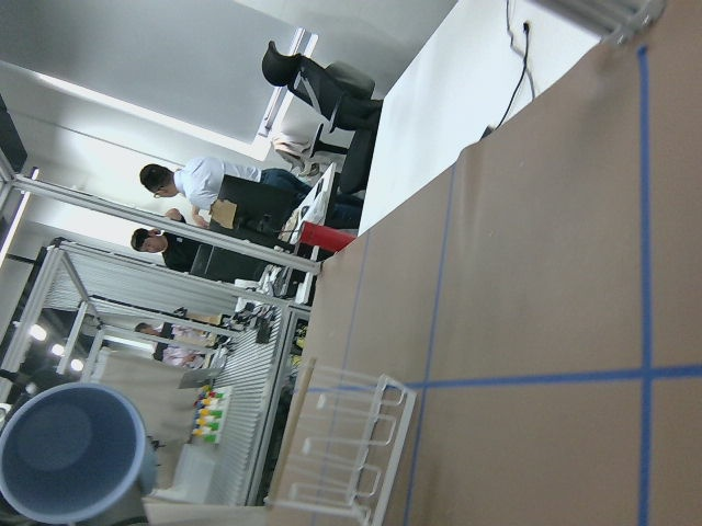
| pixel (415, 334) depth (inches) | 35 |
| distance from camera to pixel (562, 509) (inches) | 19 |
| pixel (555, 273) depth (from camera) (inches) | 23 |
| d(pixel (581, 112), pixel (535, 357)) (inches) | 12 |
